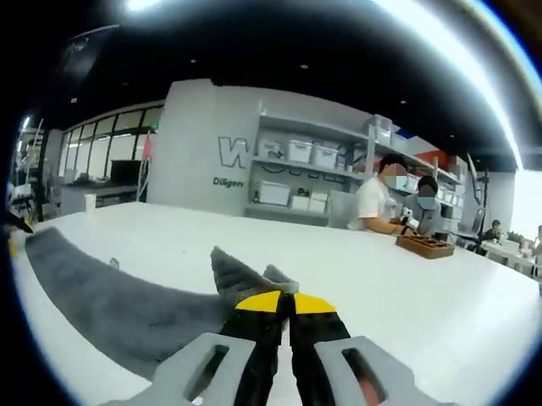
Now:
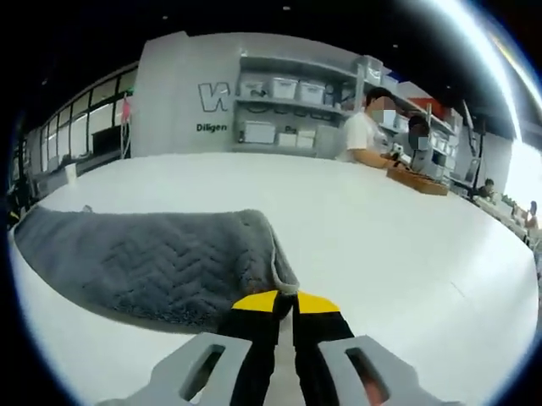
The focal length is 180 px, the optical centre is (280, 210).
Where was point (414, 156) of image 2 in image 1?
[422, 217]
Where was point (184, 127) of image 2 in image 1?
[201, 177]
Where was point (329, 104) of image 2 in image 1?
[341, 167]
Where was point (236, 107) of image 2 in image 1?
[253, 166]
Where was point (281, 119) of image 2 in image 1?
[295, 181]
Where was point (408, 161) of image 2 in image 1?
[416, 226]
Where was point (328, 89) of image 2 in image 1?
[341, 151]
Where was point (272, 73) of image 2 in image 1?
[289, 133]
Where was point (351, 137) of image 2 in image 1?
[363, 205]
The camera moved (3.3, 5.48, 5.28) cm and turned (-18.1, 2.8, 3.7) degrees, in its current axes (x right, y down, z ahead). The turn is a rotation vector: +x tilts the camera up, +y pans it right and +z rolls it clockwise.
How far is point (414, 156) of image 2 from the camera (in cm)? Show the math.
Same point in image 1: (422, 217)
Lens distortion: too large to triangulate
Depth by eye: about 125.2 cm
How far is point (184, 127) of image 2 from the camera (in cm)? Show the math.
Same point in image 1: (201, 177)
Lens distortion: too large to triangulate
Depth by eye: about 213.6 cm
